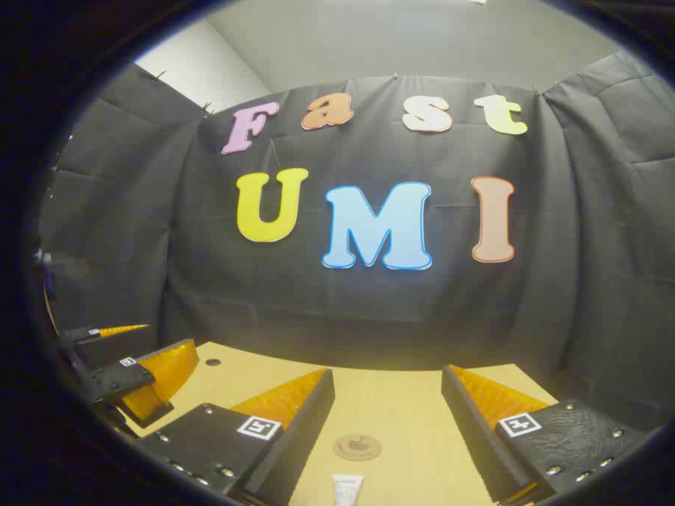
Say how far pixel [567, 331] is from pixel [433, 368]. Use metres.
0.516
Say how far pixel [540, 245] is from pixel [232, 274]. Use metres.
1.108
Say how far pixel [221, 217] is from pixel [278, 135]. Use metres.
0.453
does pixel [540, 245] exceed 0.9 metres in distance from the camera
nope
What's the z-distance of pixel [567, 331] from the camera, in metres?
0.485
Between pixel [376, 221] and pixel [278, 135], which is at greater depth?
pixel [278, 135]
